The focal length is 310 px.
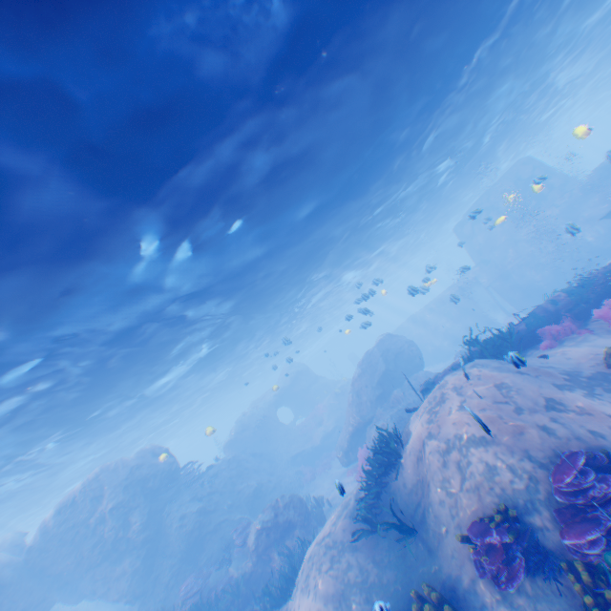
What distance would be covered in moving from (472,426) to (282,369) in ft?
106

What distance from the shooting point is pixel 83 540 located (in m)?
16.8

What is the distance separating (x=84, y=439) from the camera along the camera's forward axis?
21.9 m

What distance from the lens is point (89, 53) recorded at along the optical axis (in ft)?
17.0

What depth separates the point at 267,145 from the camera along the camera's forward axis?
9.45m

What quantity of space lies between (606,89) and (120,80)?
167ft

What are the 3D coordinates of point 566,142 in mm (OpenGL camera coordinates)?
(42280, 26358, -49469)

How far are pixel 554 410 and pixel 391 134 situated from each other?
474 inches

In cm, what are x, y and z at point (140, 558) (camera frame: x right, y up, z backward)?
(-902, -1383, -1673)

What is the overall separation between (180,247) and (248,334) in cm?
1571

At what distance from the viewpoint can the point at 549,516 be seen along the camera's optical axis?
5.91 m

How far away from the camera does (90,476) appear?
17922mm

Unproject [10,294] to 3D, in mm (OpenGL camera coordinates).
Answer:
(-7851, 292, -8117)

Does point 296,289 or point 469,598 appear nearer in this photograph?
point 469,598

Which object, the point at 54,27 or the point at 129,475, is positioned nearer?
the point at 54,27

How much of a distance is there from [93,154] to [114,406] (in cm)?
1849

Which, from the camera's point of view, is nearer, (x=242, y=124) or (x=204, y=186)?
(x=242, y=124)

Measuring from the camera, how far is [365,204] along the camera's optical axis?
18.3 metres

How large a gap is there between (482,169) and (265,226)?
2627 centimetres

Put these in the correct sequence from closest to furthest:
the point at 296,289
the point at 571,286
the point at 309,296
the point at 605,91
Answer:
the point at 571,286, the point at 296,289, the point at 309,296, the point at 605,91

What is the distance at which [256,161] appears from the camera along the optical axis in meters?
9.73

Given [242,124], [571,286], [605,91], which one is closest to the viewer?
[242,124]

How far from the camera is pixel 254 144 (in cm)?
909
